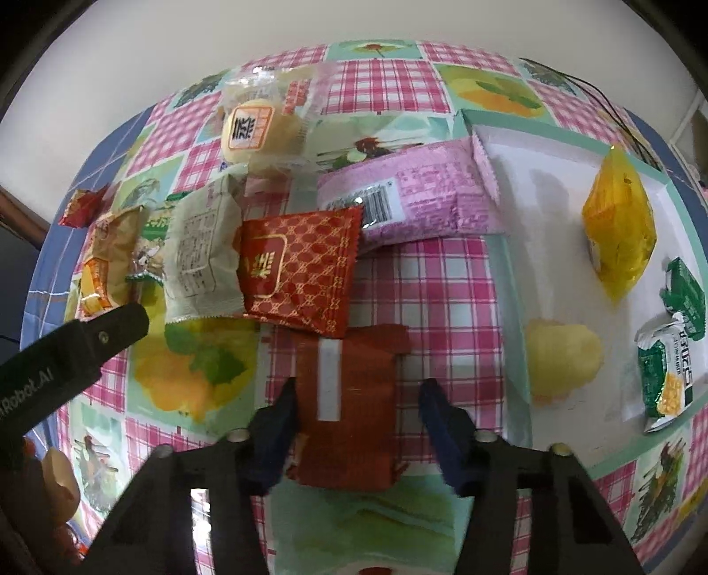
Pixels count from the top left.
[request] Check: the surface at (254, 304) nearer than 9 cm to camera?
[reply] No.
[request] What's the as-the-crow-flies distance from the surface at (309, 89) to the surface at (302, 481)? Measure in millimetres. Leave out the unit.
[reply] 203
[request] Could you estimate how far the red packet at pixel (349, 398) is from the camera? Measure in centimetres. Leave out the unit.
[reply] 10.6
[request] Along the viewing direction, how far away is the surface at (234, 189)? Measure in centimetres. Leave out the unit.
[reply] 12.5
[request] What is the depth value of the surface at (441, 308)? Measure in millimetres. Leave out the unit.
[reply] 135
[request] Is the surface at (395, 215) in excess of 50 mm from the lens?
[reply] Yes.
